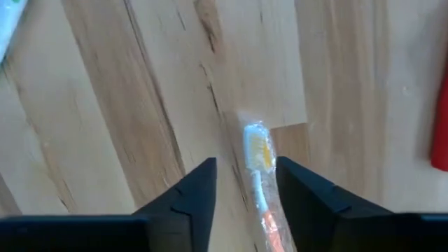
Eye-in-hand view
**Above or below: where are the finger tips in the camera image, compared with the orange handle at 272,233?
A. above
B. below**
A. above

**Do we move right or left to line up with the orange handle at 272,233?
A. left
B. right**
B. right

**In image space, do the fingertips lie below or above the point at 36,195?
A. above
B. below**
A. above

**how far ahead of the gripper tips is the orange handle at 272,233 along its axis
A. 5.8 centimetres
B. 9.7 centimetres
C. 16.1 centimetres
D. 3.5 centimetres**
D. 3.5 centimetres

